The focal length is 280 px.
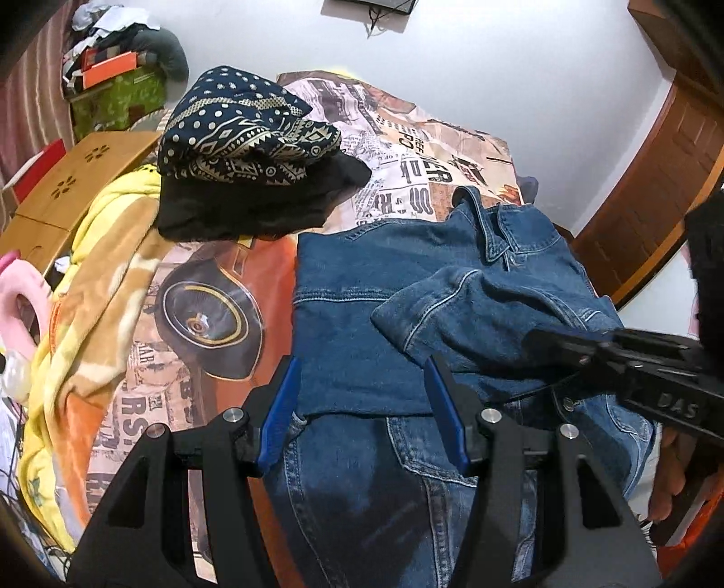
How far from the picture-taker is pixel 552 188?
1.539 m

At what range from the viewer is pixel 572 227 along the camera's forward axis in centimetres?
181.3

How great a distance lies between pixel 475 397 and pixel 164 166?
342mm

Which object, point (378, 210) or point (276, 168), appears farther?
point (378, 210)

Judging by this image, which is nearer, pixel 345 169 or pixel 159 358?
pixel 159 358

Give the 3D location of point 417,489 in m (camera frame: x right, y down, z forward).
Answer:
(0.030, 0.108, 0.123)

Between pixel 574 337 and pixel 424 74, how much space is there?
1460 millimetres

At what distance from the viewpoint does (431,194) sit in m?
0.378

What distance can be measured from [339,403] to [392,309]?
8.6cm

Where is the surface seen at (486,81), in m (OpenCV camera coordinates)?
(0.640, -1.092, 1.033)

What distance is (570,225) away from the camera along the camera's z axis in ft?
5.874

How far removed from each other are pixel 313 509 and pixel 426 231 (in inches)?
11.33

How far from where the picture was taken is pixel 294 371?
0.109 m

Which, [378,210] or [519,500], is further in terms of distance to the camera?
[378,210]

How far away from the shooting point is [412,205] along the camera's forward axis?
366 millimetres

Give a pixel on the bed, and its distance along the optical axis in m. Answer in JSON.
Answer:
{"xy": [226, 281], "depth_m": 0.277}

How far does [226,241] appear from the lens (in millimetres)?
312

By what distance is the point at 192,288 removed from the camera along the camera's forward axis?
0.259m
